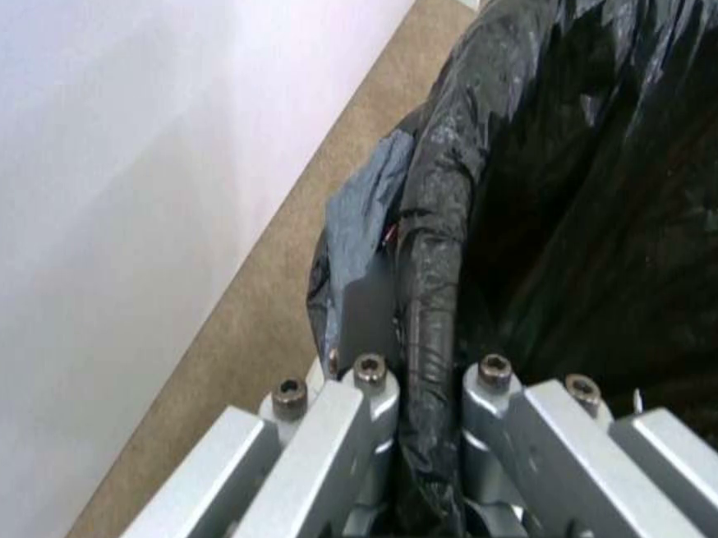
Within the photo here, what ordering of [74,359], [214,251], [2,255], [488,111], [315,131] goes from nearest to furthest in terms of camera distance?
[488,111]
[2,255]
[74,359]
[214,251]
[315,131]

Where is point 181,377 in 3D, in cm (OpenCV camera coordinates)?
(-20.8, 9.6, 47.6)

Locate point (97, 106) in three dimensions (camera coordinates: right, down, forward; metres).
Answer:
(-0.154, -0.072, 0.240)

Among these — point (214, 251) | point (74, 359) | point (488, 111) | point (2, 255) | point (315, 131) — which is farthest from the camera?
point (315, 131)

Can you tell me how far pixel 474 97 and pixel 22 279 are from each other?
0.261 metres

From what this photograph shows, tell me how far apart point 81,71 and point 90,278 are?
118 mm

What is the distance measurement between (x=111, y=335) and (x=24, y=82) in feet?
0.616

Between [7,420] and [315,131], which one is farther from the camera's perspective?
[315,131]

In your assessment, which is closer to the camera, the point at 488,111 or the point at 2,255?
the point at 488,111

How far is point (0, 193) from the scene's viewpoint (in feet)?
0.673

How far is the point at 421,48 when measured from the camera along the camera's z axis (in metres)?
0.893

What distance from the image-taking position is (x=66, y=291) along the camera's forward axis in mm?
274

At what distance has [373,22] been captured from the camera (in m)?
0.729

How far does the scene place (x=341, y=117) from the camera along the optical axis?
743 mm

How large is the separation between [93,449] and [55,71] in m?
0.282

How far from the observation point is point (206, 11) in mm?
301

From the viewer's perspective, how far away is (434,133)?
121 millimetres

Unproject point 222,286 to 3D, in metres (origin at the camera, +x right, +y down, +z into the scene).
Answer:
(-0.175, 0.016, 0.520)

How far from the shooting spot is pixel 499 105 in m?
0.127

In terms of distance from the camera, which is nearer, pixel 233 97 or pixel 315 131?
pixel 233 97

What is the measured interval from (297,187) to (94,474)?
388 mm

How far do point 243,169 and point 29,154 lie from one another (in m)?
0.255

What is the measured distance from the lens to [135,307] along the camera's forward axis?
0.358 meters
